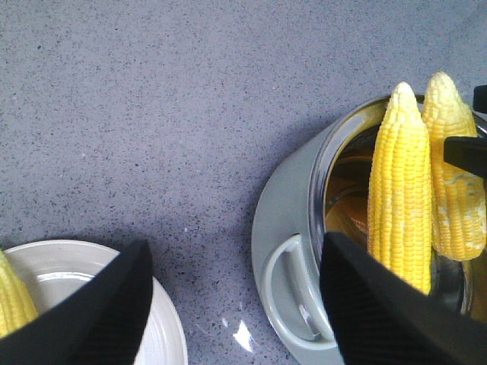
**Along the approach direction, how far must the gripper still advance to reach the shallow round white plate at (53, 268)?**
Around 15.1 cm.

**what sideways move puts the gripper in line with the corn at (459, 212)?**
Right by 19.3 cm.

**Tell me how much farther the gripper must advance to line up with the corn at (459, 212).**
Around 18.0 cm.

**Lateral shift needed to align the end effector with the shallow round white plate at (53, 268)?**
Left by 14.1 cm.

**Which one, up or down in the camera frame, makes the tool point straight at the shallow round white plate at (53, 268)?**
Down.

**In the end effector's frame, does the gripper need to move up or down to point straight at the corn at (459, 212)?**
Down.

